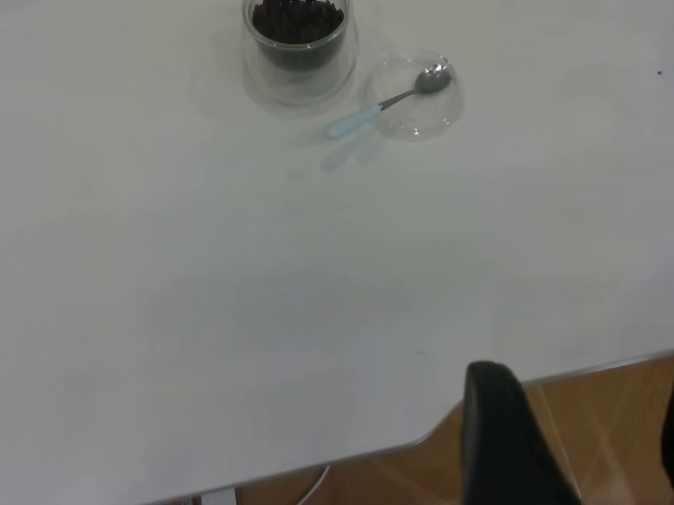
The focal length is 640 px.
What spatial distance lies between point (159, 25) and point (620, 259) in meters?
0.460

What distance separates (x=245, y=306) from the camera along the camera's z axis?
0.498 meters

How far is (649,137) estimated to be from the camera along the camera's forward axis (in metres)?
0.555

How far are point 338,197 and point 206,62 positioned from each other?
0.611 feet

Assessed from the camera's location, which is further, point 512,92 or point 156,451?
point 512,92

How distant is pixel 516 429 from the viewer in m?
0.098

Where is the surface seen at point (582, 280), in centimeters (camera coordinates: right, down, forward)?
(19.1, 2.2, 50.3)

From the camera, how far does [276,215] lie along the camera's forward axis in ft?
1.742

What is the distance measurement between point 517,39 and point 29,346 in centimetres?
49.2

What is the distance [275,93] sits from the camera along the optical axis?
580 mm

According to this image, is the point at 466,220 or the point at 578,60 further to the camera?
the point at 578,60

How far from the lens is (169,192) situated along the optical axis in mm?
541

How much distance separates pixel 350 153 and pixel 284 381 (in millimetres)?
204

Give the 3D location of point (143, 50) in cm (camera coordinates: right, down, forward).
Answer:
(-17.8, -18.7, 60.5)

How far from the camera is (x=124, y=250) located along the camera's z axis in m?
0.519

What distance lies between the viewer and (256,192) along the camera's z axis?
1.773 ft

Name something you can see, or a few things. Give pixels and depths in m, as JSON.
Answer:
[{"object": "spoon", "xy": [359, 121], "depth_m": 0.568}]

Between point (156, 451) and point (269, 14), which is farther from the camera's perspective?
point (269, 14)
